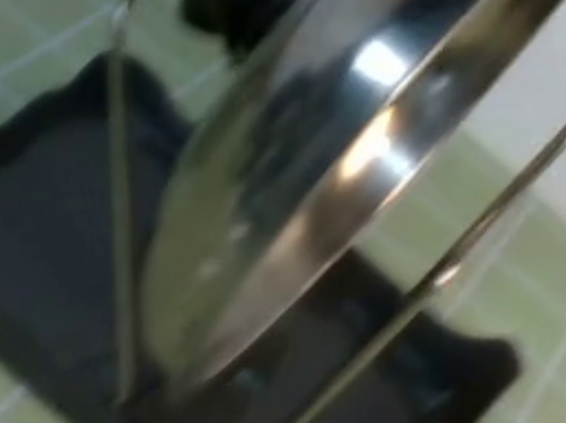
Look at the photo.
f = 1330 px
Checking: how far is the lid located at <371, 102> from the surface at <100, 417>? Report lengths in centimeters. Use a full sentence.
The estimated distance from the surface at <100, 417> to the lid located at <371, 102> is 16.8 cm.
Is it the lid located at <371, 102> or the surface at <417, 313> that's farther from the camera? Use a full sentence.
Seen from the camera, of the lid located at <371, 102> and the surface at <417, 313> the further one is the surface at <417, 313>.
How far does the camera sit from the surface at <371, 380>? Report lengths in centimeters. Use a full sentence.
The distance from the camera to the surface at <371, 380> is 50.1 cm.
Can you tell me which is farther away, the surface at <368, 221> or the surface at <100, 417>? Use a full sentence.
From the camera's viewpoint, the farther of the surface at <368, 221> and the surface at <100, 417> is the surface at <368, 221>.
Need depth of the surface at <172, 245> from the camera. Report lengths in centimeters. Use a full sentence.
From where the picture was taken, the surface at <172, 245> is about 33.0 cm away.
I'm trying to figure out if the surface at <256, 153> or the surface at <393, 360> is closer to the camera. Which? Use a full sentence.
Looking at the surface at <256, 153> and the surface at <393, 360>, what sits nearer the lens is the surface at <256, 153>.
